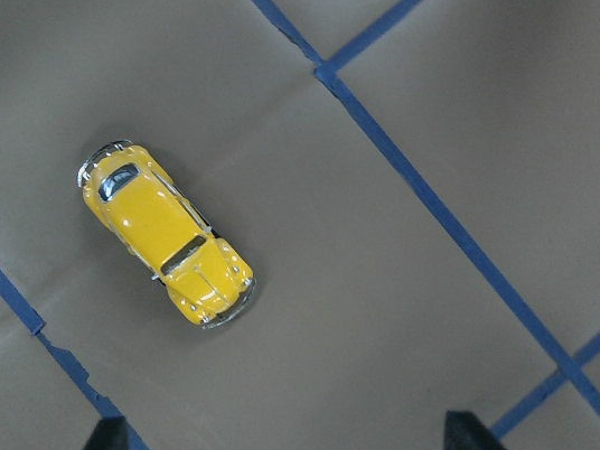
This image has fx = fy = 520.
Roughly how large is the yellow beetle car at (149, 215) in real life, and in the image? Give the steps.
Real span ≈ 13.4 cm
Endpoints: (94, 152), (236, 313)
Span in pixels = √((236 - 94)² + (313 - 152)²) = 215 px
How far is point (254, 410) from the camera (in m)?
0.33
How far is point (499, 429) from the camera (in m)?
0.33
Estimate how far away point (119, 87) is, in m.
0.33
